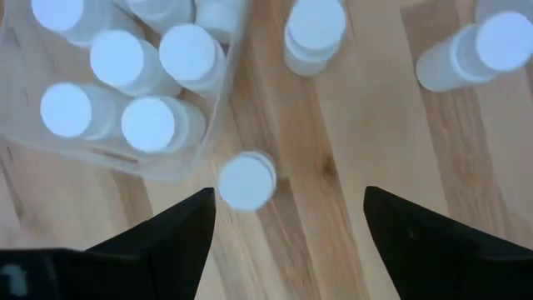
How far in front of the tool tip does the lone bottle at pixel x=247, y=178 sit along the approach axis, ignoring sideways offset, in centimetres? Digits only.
6.3
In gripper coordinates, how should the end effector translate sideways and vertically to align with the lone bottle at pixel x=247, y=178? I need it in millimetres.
24 left, 20 down
